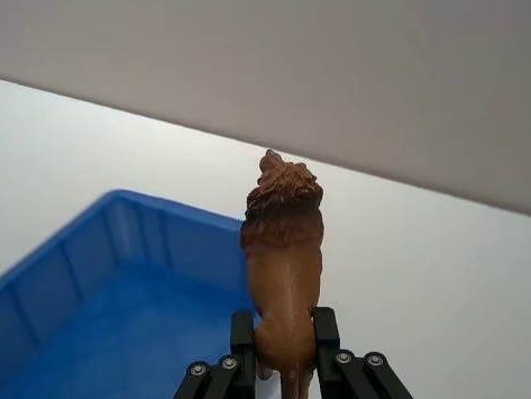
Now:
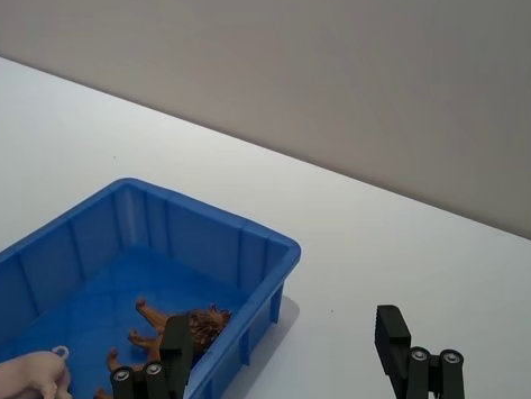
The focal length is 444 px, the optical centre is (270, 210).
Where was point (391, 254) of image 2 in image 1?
[394, 243]
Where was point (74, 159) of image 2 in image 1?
[55, 172]
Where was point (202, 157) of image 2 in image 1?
[189, 159]
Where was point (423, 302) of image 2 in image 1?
[433, 290]
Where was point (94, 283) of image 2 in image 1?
[93, 304]
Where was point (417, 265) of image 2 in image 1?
[421, 252]
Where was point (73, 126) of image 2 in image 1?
[50, 137]
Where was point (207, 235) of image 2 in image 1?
[207, 243]
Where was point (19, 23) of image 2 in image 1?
out of view
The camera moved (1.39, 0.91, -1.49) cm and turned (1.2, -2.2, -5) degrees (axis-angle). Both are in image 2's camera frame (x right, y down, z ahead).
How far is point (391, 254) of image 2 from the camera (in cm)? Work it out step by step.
Match in image 1: (394, 243)
Lens distortion: small
With the camera's turn undone = (394, 243) rotated by (-1.2, 2.2, 5) degrees = (409, 264)
Parallax in x = 409 - 391 = 18 px
Pixels from centre = 409 - 270 = 139 px
Depth = (focal length × move right - pixels from centre × move ahead) / parallax = (444 × 1.39 - 139 × (-1.49)) / 18 = (617.16 - (-207.11)) / 18 = 824.27 / 18 = 45.8 cm
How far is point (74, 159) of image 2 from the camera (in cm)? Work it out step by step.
Match in image 1: (55, 172)
Lens distortion: small
With the camera's turn undone = (55, 172) rotated by (-1.2, 2.2, 5) degrees = (80, 164)
Parallax in x = 80 - 74 = 6 px, too small to triangulate
Depth by eye ≈ 54.6 cm
